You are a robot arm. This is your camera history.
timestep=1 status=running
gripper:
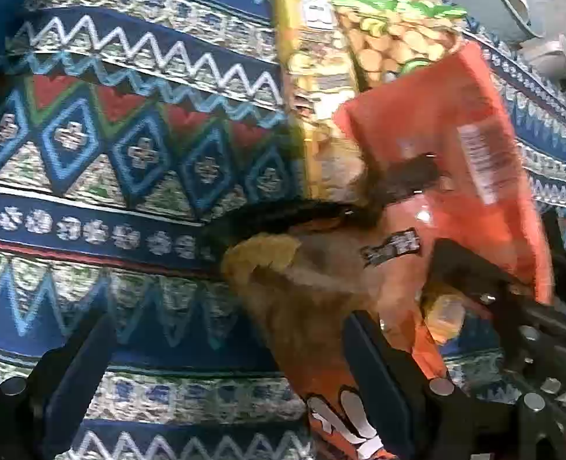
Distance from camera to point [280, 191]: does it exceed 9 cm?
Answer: yes
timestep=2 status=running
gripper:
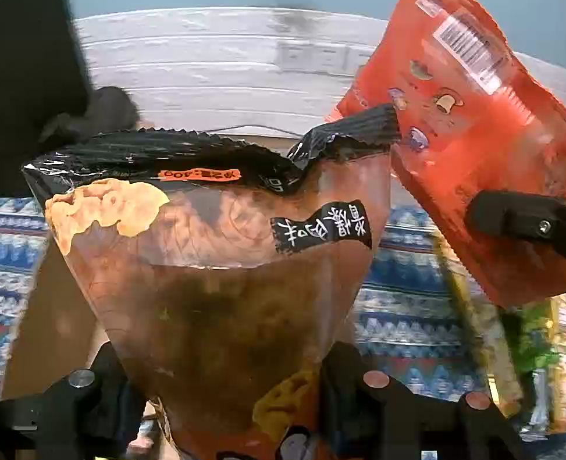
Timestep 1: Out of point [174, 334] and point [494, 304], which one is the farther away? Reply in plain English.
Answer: Comparing point [494, 304] and point [174, 334], the more distant object is point [174, 334].
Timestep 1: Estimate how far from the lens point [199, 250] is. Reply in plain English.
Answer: From the look of it, point [199, 250] is 17.3 cm from the camera.
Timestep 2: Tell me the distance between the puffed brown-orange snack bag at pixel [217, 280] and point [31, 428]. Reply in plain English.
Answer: The puffed brown-orange snack bag at pixel [217, 280] and point [31, 428] sit about 5.6 cm from each other.
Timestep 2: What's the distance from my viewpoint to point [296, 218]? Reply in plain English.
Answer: Point [296, 218] has a depth from the camera of 7.4 cm.
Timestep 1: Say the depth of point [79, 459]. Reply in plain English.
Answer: Point [79, 459] is at a depth of 12.6 cm.
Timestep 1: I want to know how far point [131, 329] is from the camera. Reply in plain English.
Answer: Looking through the camera, point [131, 329] is about 15.3 cm away.
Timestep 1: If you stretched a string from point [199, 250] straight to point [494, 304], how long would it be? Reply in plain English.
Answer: distance from point [199, 250] to point [494, 304] is roughly 13.9 cm
